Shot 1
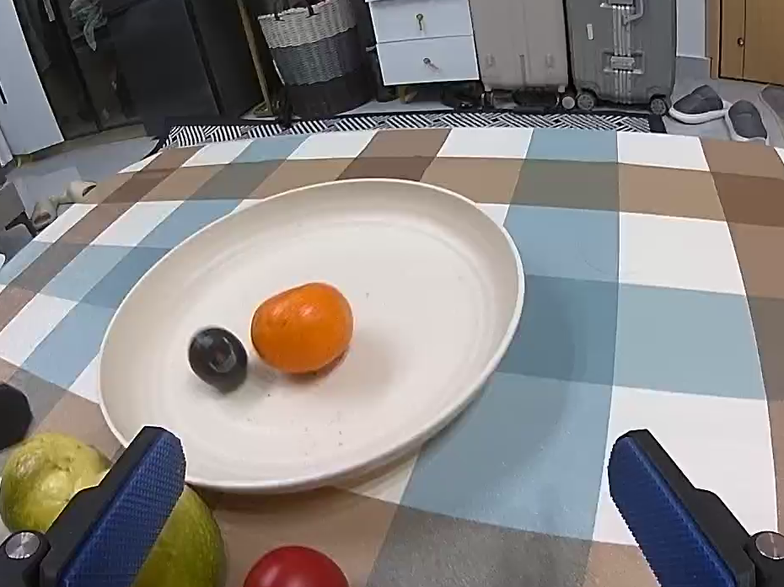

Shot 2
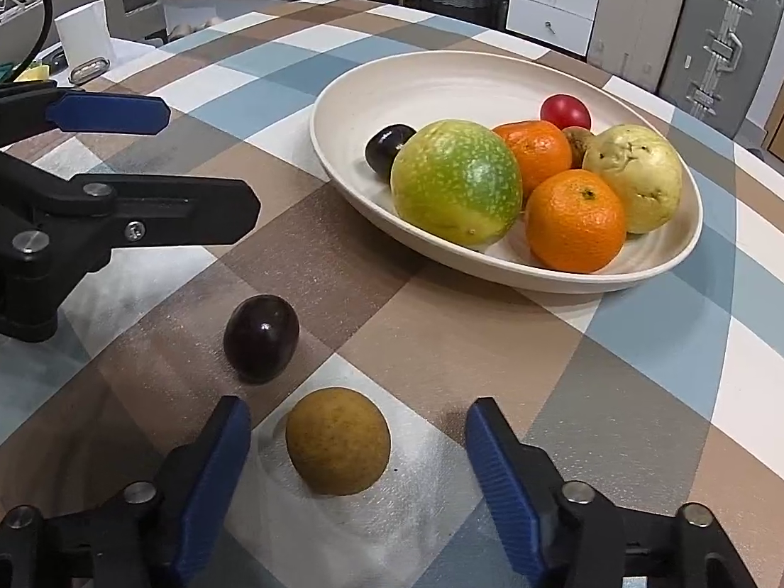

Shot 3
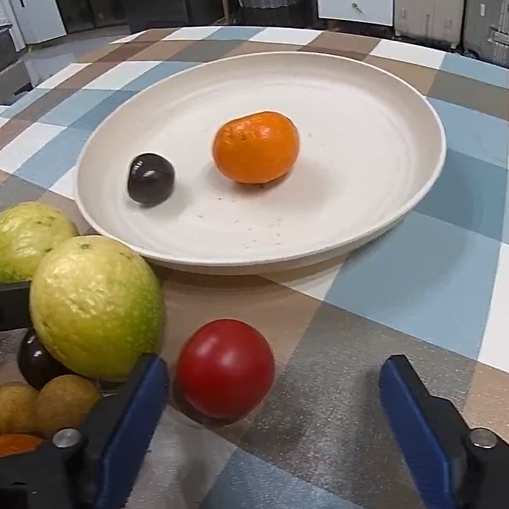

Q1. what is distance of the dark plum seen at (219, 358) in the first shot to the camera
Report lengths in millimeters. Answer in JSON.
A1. {"estimate_mm": 205}

